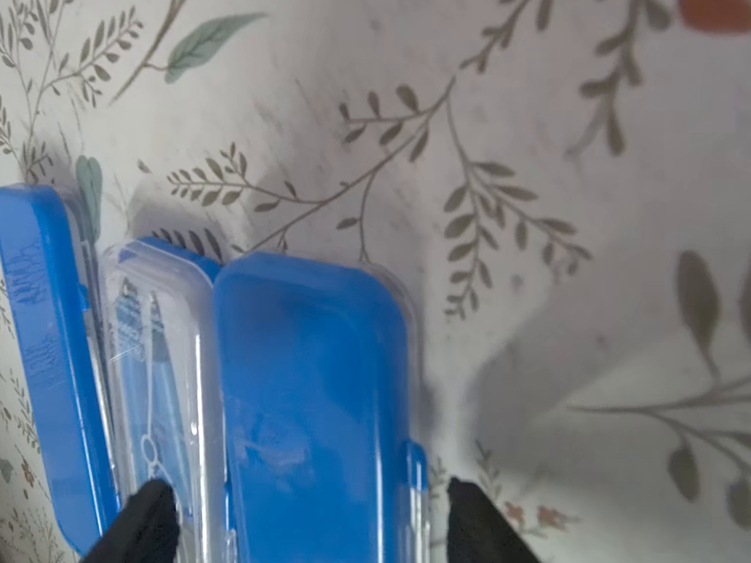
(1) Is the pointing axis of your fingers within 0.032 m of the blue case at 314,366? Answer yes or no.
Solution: yes
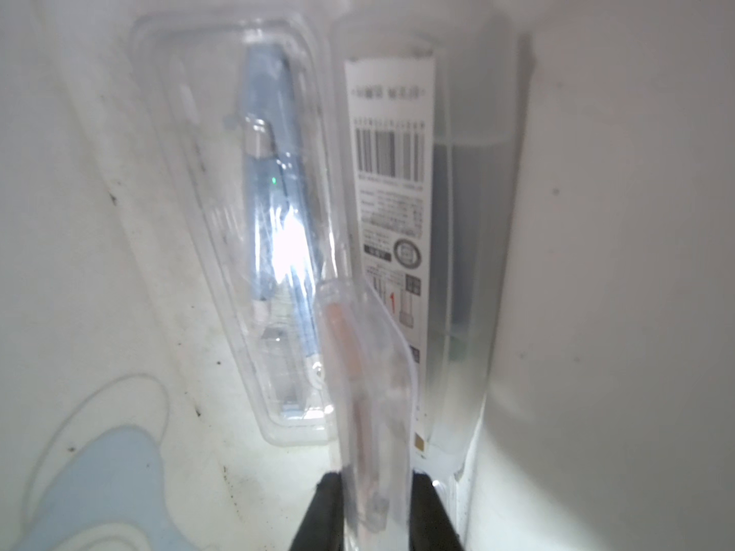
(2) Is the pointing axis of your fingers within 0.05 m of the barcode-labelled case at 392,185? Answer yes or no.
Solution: no
